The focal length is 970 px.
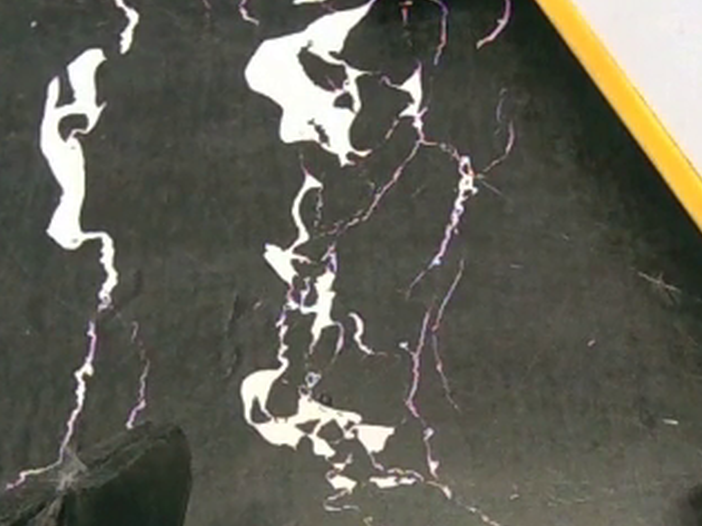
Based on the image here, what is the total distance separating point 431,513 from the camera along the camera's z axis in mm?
176

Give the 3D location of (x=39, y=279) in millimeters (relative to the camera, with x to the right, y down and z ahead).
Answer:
(-63, 4, 212)

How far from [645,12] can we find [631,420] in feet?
0.253

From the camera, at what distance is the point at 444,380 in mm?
188

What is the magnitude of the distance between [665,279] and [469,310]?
41 millimetres

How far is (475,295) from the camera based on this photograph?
0.195m

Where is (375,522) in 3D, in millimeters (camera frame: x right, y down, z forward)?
(5, 48, 177)

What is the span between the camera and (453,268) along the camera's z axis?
0.653ft

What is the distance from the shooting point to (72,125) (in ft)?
0.753

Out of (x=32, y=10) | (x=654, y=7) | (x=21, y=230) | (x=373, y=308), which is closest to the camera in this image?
(x=654, y=7)

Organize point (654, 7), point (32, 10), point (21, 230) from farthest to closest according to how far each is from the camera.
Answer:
point (32, 10) → point (21, 230) → point (654, 7)

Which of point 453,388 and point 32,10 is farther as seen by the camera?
point 32,10

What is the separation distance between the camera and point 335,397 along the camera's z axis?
18.9 centimetres

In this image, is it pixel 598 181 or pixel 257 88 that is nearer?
pixel 598 181

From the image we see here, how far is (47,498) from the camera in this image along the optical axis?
0.113m

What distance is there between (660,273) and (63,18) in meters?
0.152

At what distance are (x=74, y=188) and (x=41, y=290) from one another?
2.5 centimetres

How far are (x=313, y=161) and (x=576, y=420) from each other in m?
0.081

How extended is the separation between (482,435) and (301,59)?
10.0 cm

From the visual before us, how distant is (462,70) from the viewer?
0.730 feet

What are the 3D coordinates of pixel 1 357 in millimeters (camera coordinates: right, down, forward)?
(-68, 19, 204)

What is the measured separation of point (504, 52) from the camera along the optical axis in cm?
22.3
